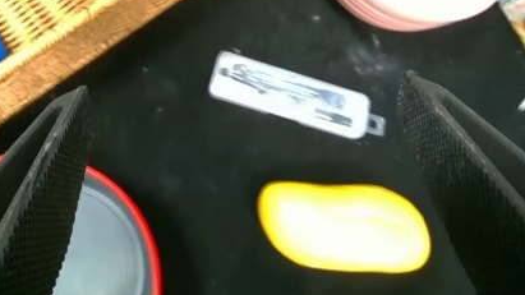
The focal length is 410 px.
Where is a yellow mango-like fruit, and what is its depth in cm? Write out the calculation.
Location: (340, 226)
Edge pixels: (262, 224), (427, 231)
Size in pixels = sqrt((427 - 262)^2 + (231 - 224)^2) = 165 px
Real size ≈ 11.2 cm
Distance from the camera = focal length * real size / size in pixels = 410 * 11.2 / 165 = 27.8 cm
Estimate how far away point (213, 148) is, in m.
0.312
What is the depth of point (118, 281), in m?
0.279
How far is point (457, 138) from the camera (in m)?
0.092
